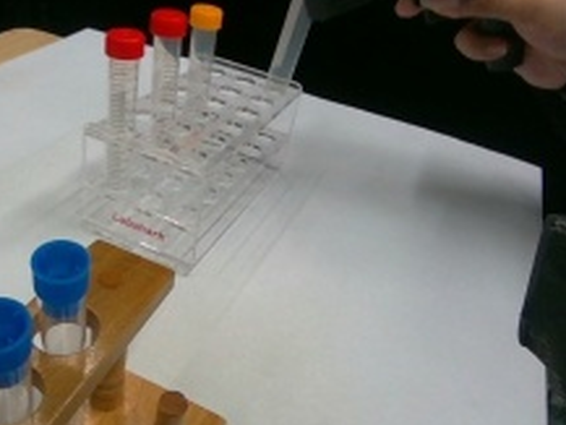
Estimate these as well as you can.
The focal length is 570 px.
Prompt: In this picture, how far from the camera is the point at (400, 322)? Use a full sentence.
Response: Along the camera's viewing axis, the point at (400, 322) is 34 centimetres out.

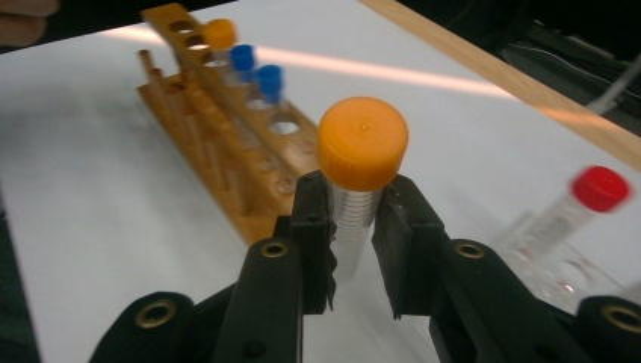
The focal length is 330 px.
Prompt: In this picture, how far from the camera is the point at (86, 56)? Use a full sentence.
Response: Along the camera's viewing axis, the point at (86, 56) is 39 centimetres out.

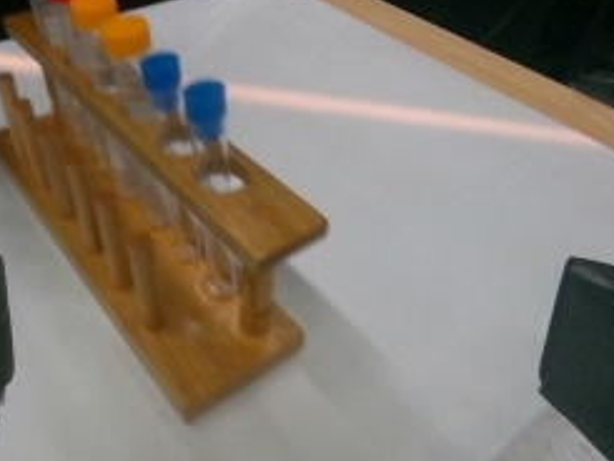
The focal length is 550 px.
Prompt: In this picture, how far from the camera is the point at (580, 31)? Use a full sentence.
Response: Along the camera's viewing axis, the point at (580, 31) is 156 centimetres out.

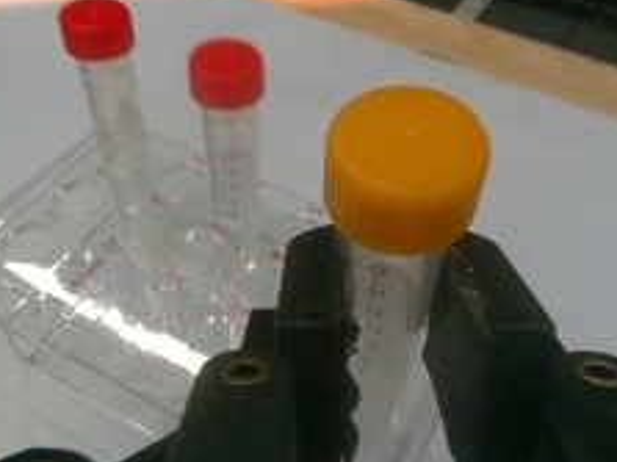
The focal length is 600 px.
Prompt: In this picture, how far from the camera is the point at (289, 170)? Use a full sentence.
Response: Along the camera's viewing axis, the point at (289, 170) is 32 centimetres out.

